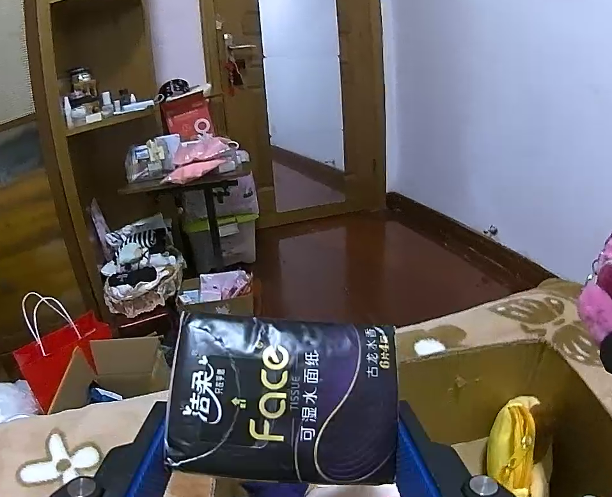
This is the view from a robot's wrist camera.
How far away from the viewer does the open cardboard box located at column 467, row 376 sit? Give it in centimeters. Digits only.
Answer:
26.0
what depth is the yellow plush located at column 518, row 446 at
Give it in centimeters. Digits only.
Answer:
20.7
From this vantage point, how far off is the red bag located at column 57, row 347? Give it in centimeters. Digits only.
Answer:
72.3
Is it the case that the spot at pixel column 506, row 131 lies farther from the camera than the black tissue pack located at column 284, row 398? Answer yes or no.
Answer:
Yes.
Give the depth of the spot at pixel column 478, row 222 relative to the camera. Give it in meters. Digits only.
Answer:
1.662
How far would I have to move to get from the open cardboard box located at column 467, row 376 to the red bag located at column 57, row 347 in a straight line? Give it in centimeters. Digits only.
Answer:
81.8
